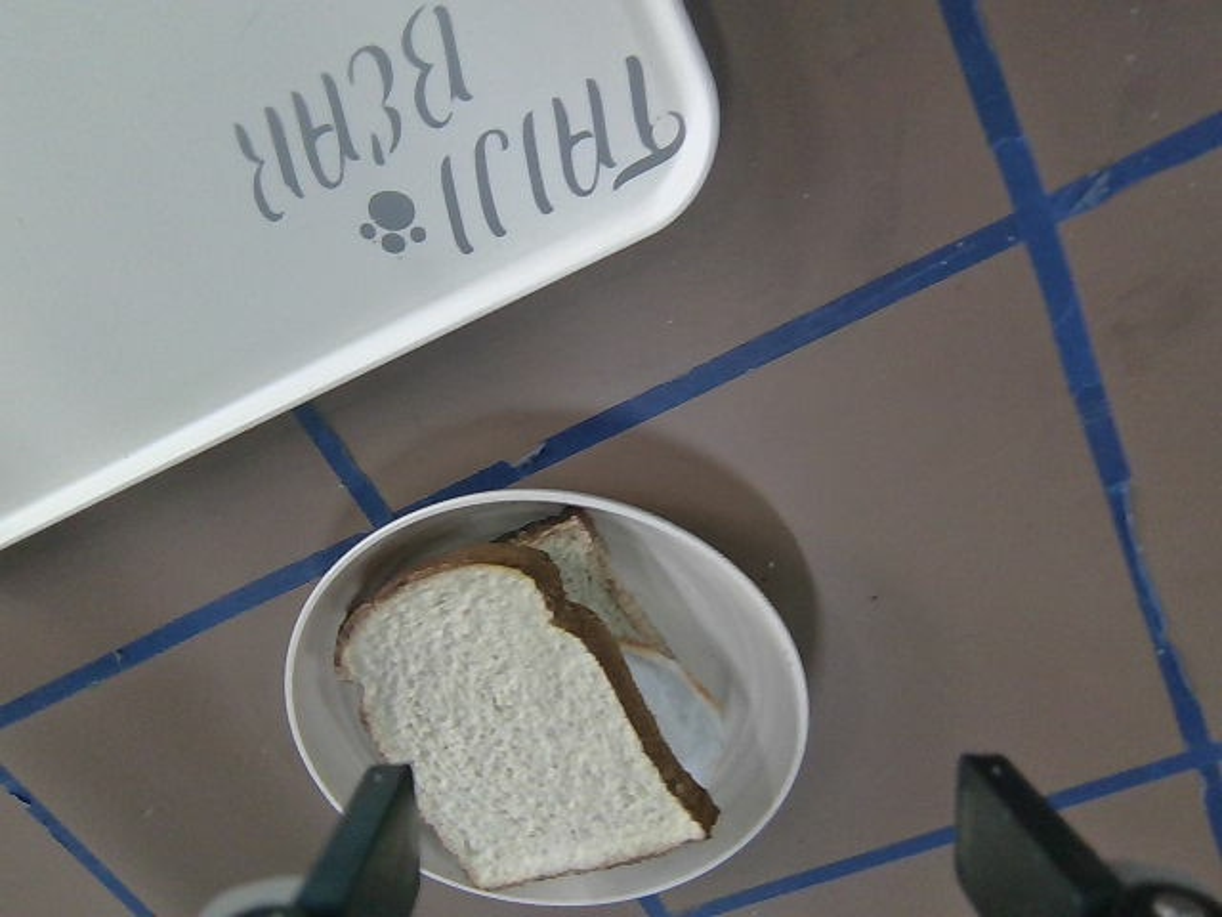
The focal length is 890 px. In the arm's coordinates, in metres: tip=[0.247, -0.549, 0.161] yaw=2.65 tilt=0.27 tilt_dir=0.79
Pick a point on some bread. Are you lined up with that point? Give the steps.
Bread: at (499, 686)
Going straight down, the gripper lands at: (684, 449)
Offset right in the image: about -0.067 m
Offset up in the image: about -0.079 m
Image right, in the arm's axes = (cos(yaw), sin(yaw)) = (cos(2.65), sin(2.65)) = (-0.882, 0.472)
Image up, in the arm's axes = (-sin(yaw), cos(yaw)) = (-0.472, -0.882)
Move = offset right * image right + offset up * image up = -0.067 * (-0.882, 0.472) + (-0.079) * (-0.472, -0.882) = (0.096, 0.038) m
New position = tip + move = (0.247, -0.549) + (0.096, 0.038) = (0.343, -0.511) m
Length of the move = sqrt(0.096^2 + 0.038^2) = 0.103 m
Lined up (within 0.02 m)? 0.103 >= 0.02, so no
